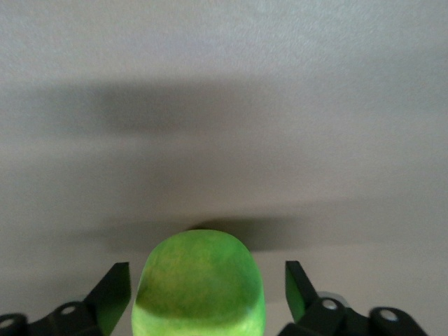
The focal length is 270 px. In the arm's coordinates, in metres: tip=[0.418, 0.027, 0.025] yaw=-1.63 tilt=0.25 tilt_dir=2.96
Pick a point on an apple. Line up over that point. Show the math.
Apple: pixel (200, 283)
Going straight down, the gripper lands at: (207, 267)
Error right in the picture ≈ -0.001 m
Error up in the picture ≈ 0.014 m (measured parallel to the ground, though from here the point appears below the landing spot)
Picture right, in the arm's axes = (cos(yaw), sin(yaw)) = (cos(-1.63), sin(-1.63)) = (-0.059, -0.998)
Picture up, in the arm's axes = (-sin(yaw), cos(yaw)) = (0.998, -0.059)
Move = error right * picture right + error up * picture up = -0.001 * (-0.059, -0.998) + 0.014 * (0.998, -0.059) = (0.014, 0.000) m
Goal = tip + move = (0.418, 0.027) + (0.014, 0.000) = (0.432, 0.027) m
Length of the move = sqrt(0.014^2 + 0.000^2) = 0.014 m
Already lined up (within 0.02 m)? 0.014 < 0.02, so yes
